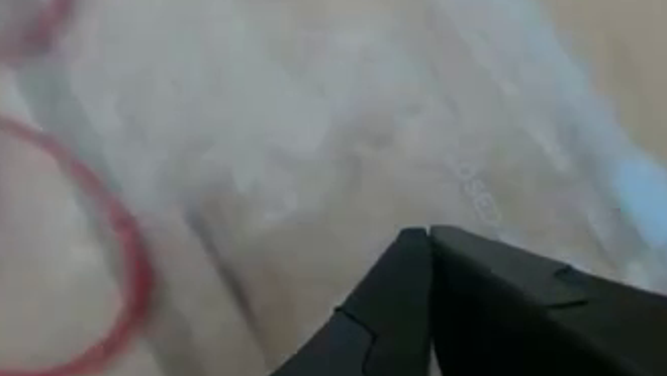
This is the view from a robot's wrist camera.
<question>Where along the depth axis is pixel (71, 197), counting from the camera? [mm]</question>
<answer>Approximately 124 mm.</answer>
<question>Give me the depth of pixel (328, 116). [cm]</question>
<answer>Looks like 12 cm.</answer>
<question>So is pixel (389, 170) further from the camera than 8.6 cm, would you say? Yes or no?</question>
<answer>Yes</answer>
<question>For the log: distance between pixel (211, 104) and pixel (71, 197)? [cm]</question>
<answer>Best guess: 3 cm.</answer>
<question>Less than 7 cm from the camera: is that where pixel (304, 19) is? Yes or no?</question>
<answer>No</answer>
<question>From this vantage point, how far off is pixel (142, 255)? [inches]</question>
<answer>Estimated at 5 in.</answer>
